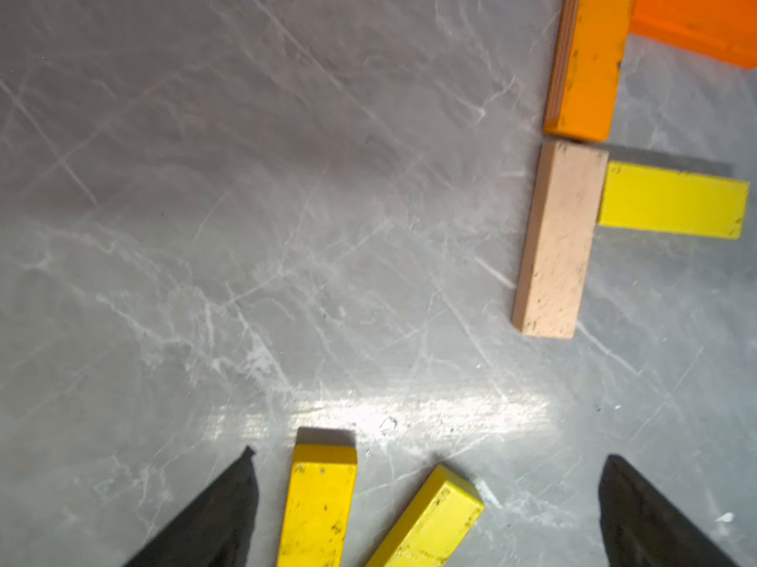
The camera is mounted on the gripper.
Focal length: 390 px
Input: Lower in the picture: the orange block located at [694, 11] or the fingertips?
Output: The fingertips.
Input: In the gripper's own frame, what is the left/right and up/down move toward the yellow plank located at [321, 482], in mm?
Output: 51 to the left, then 81 down
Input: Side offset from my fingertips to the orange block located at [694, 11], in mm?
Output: 128 to the right
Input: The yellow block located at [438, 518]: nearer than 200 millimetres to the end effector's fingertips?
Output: Yes.
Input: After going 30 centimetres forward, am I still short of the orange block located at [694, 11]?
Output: No.
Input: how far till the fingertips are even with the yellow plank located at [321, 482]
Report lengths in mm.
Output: 55
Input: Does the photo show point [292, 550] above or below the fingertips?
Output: Below.
